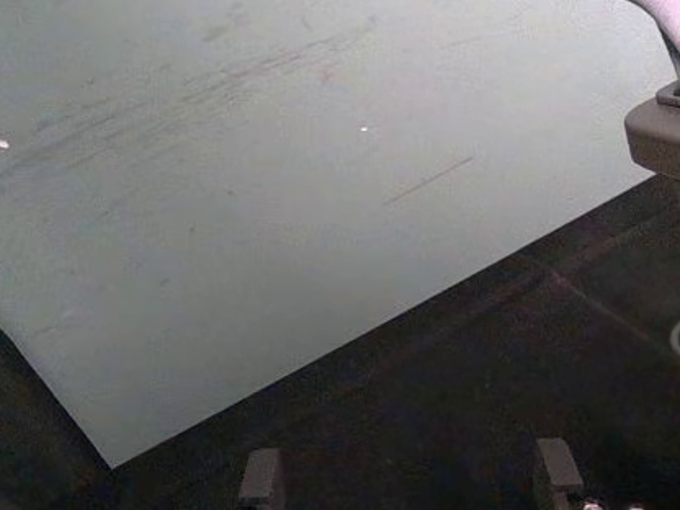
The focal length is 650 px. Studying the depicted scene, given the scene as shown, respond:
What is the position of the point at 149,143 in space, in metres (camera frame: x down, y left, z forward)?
(-0.112, 0.188, 0.646)

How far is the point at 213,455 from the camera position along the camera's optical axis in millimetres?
404

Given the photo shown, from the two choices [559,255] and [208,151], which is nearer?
[559,255]

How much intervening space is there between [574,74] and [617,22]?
8.0 centimetres

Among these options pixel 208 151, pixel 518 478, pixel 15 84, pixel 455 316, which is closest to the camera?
pixel 518 478

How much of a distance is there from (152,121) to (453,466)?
46.0cm

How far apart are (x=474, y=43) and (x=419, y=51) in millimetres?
67

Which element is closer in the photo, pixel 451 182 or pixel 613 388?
pixel 613 388

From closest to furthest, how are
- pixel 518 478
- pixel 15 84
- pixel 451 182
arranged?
pixel 518 478 → pixel 15 84 → pixel 451 182

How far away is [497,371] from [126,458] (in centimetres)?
54.8

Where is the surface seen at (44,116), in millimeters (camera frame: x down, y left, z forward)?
(-130, 276, 613)

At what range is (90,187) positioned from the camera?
2.122ft

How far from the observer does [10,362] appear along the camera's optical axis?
656 mm

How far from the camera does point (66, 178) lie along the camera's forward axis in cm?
63.8

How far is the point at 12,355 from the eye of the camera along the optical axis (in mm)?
662

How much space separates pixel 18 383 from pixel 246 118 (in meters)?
0.343

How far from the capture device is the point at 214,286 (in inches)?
28.37

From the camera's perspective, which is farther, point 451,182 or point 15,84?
point 451,182

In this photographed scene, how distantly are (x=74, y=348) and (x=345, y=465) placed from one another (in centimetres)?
45.1

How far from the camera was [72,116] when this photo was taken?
619 millimetres

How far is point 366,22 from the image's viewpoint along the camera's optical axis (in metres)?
0.657

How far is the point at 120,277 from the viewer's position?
2.259 ft

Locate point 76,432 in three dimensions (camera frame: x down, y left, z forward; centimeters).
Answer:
(18.9, 28.1, 72.0)
